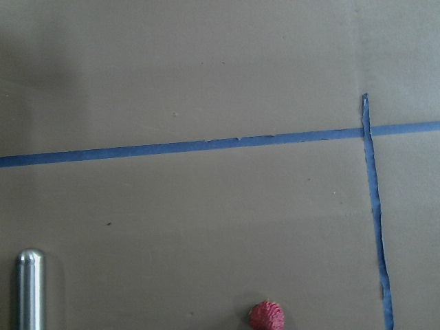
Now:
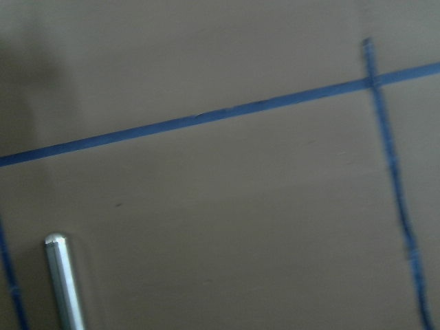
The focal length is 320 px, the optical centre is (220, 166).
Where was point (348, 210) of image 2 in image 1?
[337, 246]
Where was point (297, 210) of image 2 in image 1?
[291, 243]
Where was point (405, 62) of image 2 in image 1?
[393, 119]
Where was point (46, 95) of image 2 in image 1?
[48, 100]
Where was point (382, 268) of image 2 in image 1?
[363, 304]
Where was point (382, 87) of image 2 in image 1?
[373, 138]
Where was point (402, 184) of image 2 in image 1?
[384, 226]
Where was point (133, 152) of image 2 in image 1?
[135, 169]
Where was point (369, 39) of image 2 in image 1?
[368, 95]
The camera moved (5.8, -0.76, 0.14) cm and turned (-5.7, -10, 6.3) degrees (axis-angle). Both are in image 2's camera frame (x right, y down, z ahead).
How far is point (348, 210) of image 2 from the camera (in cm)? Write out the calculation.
In image 1: (337, 246)
Lens distortion: small
Without the rotation = (337, 246) rotated by (5.7, 10, -6.3) degrees = (410, 201)
Disparity in x = 410 − 348 = 62 px
Pixels from centre = 410 − 220 = 190 px
Depth = (focal length × move right − pixels from centre × move ahead) / disparity = (320 × 5.8 − 190 × 0.14) / 62 = (1856 − 26.6) / 62 = 1829.4 / 62 = 29.5 cm
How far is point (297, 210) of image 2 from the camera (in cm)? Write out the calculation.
In image 1: (291, 243)
Lens distortion: small
Without the rotation = (291, 243) rotated by (5.7, 10, -6.3) degrees = (357, 202)
Disparity in x = 357 − 297 = 60 px
Pixels from centre = 357 − 220 = 137 px
Depth = (focal length × move right − pixels from centre × move ahead) / disparity = (320 × 5.8 − 137 × 0.14) / 60 = (1856 − 19.18) / 60 = 1836.82 / 60 = 30.6 cm
